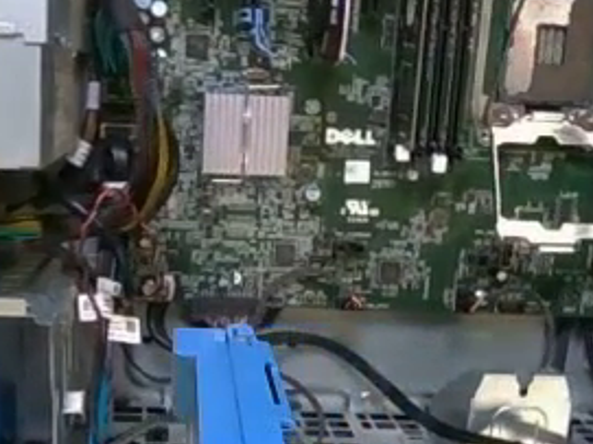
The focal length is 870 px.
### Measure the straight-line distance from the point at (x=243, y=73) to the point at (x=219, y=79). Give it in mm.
My estimate is 13 millimetres.

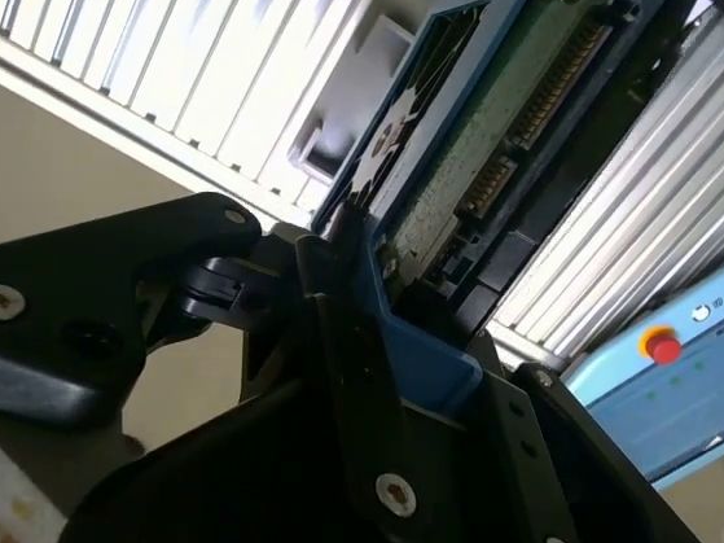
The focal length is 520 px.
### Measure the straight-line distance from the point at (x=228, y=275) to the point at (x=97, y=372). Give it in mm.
My estimate is 43 millimetres.

